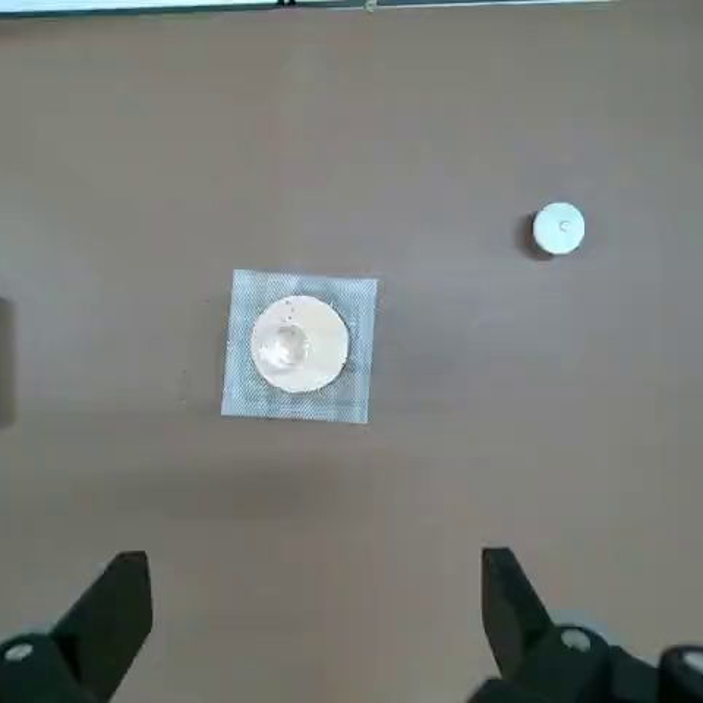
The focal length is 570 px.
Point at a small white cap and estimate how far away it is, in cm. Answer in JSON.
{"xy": [560, 223], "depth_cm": 57.1}
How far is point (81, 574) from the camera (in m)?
0.625
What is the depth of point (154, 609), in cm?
62.3
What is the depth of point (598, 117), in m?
0.592
